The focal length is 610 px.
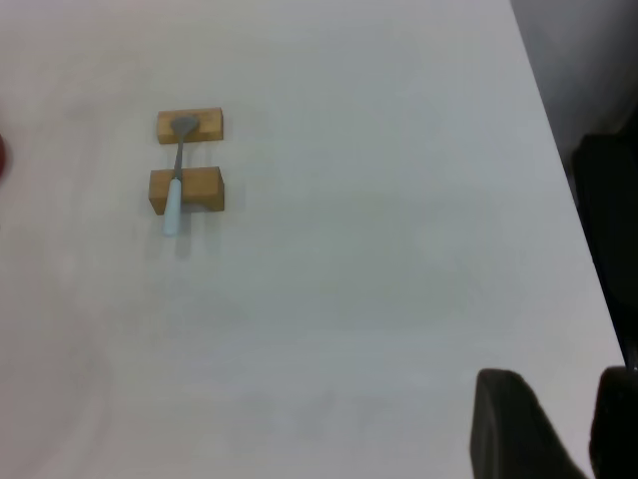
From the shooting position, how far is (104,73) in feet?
2.120

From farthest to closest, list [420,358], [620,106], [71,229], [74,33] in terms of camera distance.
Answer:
[620,106] → [74,33] → [71,229] → [420,358]

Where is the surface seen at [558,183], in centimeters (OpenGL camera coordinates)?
(22.2, 5.1, -57.1)

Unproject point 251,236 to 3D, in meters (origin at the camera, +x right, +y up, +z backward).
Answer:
(-0.060, 0.002, -0.545)

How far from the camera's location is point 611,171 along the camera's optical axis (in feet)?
2.658

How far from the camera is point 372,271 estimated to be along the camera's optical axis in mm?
526

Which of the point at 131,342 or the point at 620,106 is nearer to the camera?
the point at 131,342

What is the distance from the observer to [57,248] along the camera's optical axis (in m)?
0.541

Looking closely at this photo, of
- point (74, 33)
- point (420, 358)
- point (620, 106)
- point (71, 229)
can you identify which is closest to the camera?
point (420, 358)

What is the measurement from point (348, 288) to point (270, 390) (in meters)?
0.108

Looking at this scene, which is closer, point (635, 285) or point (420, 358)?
point (420, 358)

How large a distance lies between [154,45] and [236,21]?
9.4 centimetres

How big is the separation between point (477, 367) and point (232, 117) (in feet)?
1.100

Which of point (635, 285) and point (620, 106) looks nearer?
point (635, 285)

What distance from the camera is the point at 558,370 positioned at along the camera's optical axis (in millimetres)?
481

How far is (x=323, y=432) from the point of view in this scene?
45.7 centimetres

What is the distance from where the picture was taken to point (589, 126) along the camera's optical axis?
41.47 inches

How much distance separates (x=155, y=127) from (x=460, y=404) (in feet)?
1.269

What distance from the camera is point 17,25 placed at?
68.3 centimetres

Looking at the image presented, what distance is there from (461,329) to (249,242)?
0.196m

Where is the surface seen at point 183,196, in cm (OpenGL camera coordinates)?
(-11.9, 3.8, -53.7)

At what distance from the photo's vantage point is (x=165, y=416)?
1.524ft

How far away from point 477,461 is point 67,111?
0.604 meters
